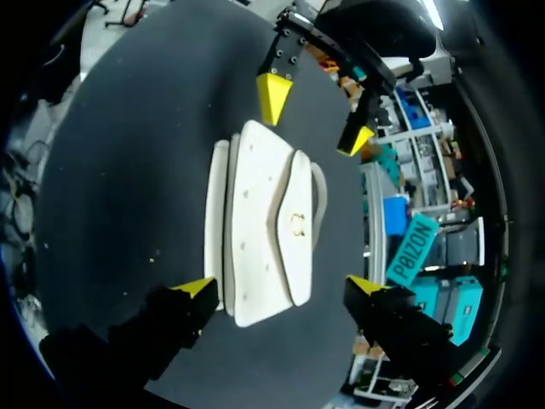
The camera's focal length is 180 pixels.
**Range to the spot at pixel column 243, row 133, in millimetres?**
Roughly 160 mm.

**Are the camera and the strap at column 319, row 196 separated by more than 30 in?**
no

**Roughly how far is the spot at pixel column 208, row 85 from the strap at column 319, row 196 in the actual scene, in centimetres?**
I get 27.4 cm.

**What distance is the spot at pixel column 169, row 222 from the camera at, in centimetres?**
15.2 cm from the camera.

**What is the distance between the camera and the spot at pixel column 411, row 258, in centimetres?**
Estimated at 67.6 cm.

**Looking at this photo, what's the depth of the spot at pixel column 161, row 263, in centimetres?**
14.0 cm or so.

